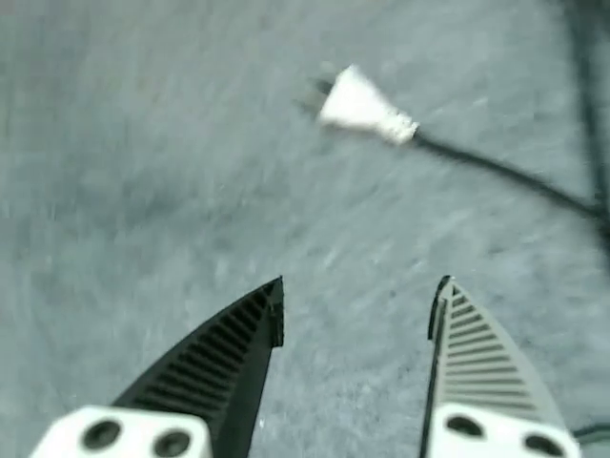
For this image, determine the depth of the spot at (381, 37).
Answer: It's roughly 18.9 cm from the lens.
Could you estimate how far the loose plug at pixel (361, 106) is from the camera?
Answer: About 18.3 cm from the camera.
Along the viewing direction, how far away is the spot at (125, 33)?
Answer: The camera is 21.3 cm from the spot at (125, 33).
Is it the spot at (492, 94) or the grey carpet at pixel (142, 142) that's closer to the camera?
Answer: The spot at (492, 94), it seems.
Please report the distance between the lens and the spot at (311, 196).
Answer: The camera is 19.9 cm from the spot at (311, 196).
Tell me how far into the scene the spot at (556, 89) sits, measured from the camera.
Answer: Roughly 17.7 cm.
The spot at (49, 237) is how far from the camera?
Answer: Depth: 22.7 cm.
